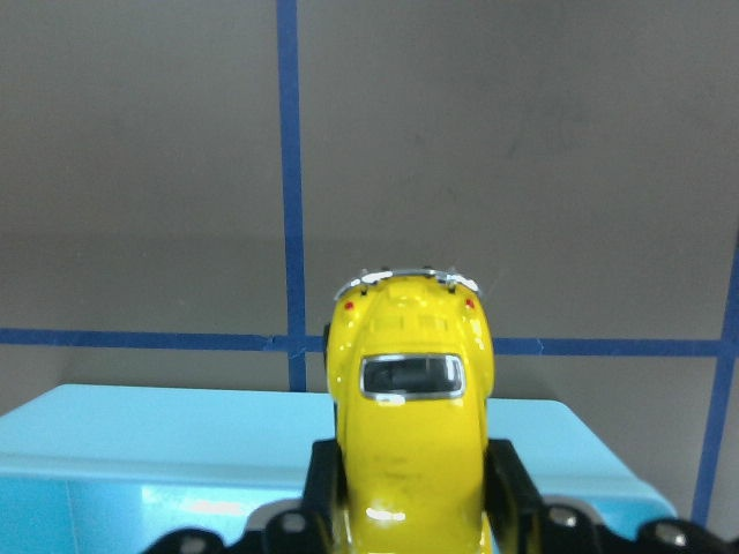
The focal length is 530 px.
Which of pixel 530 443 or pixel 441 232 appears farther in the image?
pixel 441 232

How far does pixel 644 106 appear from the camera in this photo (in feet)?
0.878

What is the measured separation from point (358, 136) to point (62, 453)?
202mm

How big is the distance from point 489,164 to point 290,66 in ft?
0.372

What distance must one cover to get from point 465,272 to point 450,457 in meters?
0.162

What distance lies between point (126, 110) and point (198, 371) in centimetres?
14.9

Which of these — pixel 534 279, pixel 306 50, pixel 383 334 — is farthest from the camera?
pixel 534 279

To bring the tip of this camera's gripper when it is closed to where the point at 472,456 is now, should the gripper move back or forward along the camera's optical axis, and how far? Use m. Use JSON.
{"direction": "back", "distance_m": 0.020}

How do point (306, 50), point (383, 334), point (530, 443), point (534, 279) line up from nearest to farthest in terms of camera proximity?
point (383, 334)
point (530, 443)
point (306, 50)
point (534, 279)

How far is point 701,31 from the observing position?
0.849ft

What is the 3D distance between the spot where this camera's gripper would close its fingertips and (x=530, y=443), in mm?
109

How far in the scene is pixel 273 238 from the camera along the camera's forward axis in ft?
0.955

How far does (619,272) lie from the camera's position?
286 mm

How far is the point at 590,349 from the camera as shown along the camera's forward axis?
0.296 meters

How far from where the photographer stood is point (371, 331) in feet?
0.479

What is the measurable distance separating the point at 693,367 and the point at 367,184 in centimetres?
20.7

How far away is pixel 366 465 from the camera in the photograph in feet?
0.461

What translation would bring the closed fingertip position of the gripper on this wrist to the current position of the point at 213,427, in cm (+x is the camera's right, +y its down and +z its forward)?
(-9.2, 1.6, 10.4)

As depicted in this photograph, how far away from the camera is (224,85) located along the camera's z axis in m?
0.275

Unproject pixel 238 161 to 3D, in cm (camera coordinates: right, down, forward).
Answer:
(-7.3, -6.0, 28.3)

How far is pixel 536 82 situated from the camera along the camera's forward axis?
0.267 meters

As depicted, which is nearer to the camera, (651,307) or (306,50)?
(306,50)

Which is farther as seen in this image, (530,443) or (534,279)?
(534,279)

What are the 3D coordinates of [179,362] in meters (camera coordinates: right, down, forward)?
(-0.114, 0.052, 0.310)

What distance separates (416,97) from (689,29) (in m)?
0.137

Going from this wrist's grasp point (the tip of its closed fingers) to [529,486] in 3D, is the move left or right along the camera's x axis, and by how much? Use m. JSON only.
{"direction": "right", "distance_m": 0.026}

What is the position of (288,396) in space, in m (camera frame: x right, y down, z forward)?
(-0.050, 0.070, 0.304)
